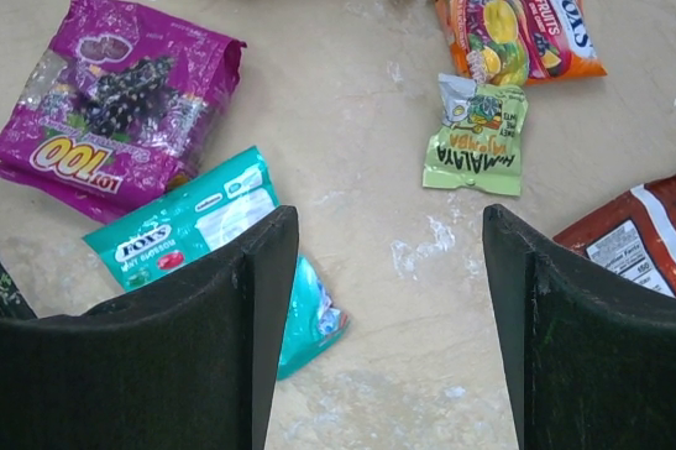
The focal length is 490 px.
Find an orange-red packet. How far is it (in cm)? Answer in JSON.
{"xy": [515, 31], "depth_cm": 44.9}
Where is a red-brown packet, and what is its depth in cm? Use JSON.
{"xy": [666, 235], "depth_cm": 42.3}
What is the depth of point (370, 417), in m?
0.37
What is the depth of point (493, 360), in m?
0.39
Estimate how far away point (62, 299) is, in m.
0.37
